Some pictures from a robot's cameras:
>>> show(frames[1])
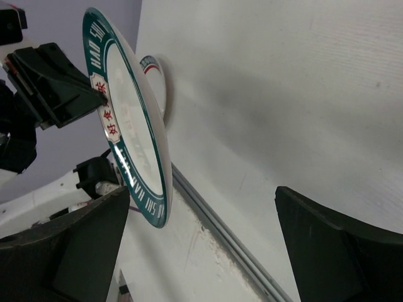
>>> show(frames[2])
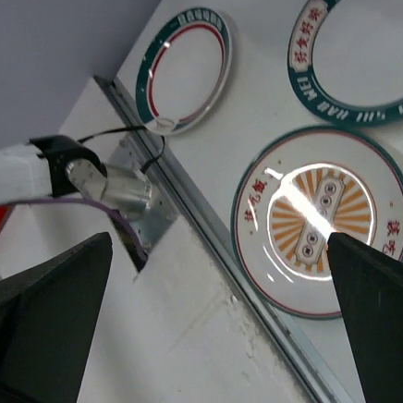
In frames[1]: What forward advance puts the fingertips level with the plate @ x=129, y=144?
12.0 cm
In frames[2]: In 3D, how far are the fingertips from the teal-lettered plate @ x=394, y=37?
32.9 cm
